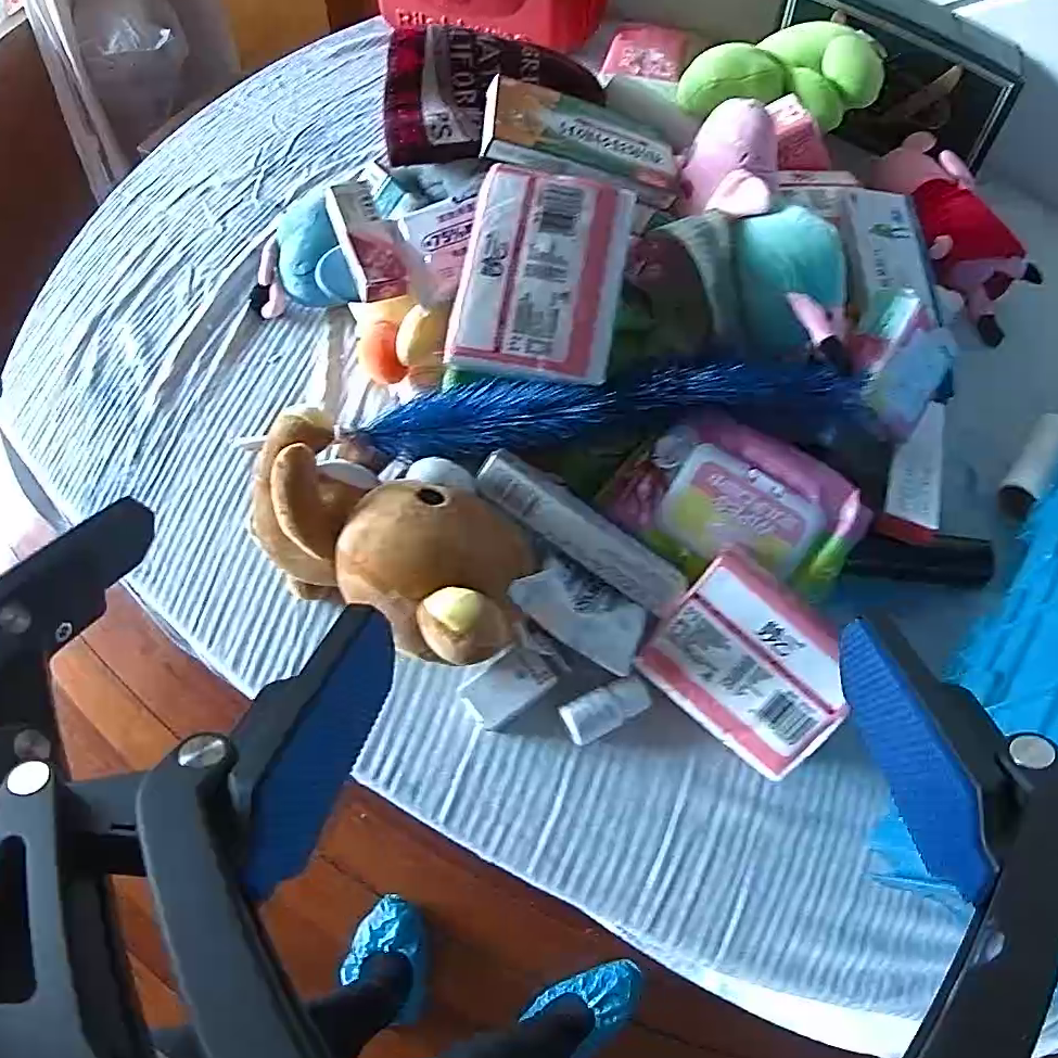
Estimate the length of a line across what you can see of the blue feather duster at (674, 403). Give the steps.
Actual span ≈ 30.8 cm
Edges: (359, 426), (859, 390)
Span in the image = √((859 - 359)² + (426 - 390)²) = 501 px
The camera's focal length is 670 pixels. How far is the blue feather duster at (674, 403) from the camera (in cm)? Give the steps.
Depth = focal length × actual span / span in the image = 670 × 30.8 / 501 = 41.2 cm
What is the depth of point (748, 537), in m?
0.396
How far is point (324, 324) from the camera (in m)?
0.511
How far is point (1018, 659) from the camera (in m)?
0.256
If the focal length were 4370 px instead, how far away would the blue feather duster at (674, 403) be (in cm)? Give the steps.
Depth = focal length × actual span / span in the image = 4370 × 30.8 / 501 = 268.7 cm
